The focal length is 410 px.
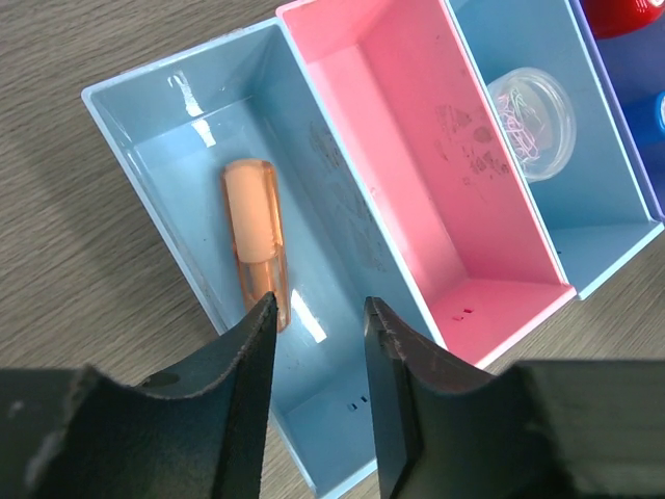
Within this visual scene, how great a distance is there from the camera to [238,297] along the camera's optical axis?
211 mm

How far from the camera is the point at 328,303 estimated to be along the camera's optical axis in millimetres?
227

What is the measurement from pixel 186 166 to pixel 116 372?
10.5cm

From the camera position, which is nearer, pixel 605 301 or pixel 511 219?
pixel 511 219

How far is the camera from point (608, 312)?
30.9 centimetres

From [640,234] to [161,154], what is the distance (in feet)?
0.822

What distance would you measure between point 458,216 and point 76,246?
19.9 centimetres

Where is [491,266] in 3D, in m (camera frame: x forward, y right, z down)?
(0.232, 0.090, 0.008)

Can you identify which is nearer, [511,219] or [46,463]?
[46,463]

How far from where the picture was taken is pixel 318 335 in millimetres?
225

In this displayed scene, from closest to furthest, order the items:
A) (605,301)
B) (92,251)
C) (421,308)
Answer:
(421,308), (92,251), (605,301)

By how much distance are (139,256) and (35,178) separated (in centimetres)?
5.6

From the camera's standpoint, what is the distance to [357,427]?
0.176 metres

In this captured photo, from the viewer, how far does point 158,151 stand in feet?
0.651

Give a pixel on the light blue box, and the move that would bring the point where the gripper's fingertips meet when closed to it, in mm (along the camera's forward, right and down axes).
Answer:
[187, 146], offset (53, -69, -71)

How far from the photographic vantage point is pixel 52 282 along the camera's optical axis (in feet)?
0.606

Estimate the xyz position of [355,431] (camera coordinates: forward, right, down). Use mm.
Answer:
(173, 10, 77)

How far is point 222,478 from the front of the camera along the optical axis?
0.070 m
